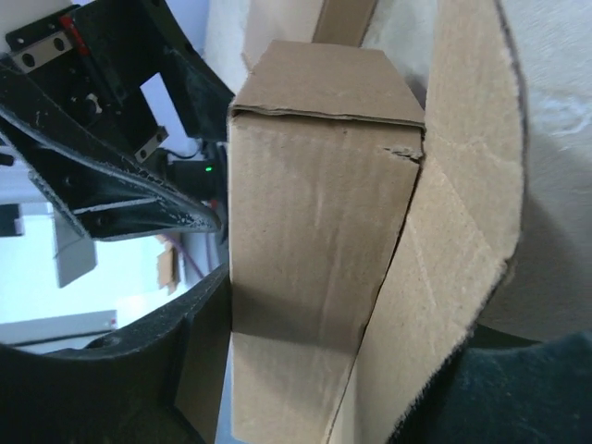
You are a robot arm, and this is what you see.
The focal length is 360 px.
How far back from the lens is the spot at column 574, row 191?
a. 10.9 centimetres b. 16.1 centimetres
a
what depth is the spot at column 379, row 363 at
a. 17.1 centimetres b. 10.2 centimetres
b
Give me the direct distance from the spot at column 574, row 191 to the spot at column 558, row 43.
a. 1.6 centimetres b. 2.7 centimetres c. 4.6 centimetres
c
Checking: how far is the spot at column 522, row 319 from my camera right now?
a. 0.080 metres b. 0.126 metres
b
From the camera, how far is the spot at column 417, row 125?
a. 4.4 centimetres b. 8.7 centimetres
b
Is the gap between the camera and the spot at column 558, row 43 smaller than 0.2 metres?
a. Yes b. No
a
